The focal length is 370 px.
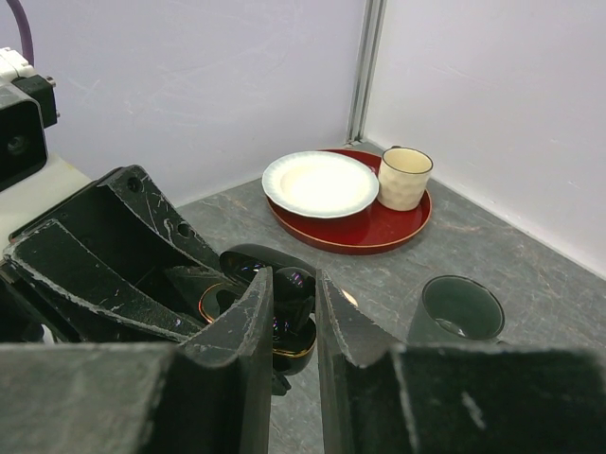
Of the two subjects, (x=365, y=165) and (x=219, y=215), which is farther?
(x=365, y=165)

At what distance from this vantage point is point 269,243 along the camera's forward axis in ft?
1.958

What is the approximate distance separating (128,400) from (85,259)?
143 millimetres

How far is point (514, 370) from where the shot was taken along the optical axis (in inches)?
1.28

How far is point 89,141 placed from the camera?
57.3cm

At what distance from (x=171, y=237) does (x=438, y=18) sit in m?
0.702

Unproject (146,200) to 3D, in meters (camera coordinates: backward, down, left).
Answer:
(-0.179, -0.014, 0.075)

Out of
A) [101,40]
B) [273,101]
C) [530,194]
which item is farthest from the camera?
[273,101]

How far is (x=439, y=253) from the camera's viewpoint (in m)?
0.601

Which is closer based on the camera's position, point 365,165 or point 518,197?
point 518,197

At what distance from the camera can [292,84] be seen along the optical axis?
749mm

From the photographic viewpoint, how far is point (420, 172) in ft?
2.016

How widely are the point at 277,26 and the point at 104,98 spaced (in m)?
0.322

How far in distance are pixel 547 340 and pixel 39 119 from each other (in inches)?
22.89

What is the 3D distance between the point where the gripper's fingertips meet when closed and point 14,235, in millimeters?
122

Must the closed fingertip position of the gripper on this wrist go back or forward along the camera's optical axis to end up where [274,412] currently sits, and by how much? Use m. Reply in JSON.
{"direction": "back", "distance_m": 0.070}

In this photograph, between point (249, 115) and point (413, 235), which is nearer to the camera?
point (413, 235)

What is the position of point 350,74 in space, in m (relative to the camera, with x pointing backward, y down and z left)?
(-0.829, -0.346, -0.112)

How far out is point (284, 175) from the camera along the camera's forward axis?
2.257ft

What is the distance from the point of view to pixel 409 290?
538mm

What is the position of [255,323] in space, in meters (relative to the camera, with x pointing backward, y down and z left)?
(-0.092, 0.024, 0.011)

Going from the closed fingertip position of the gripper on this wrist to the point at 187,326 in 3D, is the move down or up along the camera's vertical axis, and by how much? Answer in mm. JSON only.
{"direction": "down", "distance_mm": 21}

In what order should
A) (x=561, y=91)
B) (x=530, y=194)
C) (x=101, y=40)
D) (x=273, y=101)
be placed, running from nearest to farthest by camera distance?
(x=101, y=40) < (x=561, y=91) < (x=530, y=194) < (x=273, y=101)

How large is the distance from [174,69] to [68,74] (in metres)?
0.152

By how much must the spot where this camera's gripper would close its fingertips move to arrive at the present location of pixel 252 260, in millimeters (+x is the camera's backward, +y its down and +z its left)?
(-13, -6, 19)

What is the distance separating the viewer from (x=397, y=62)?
0.776m
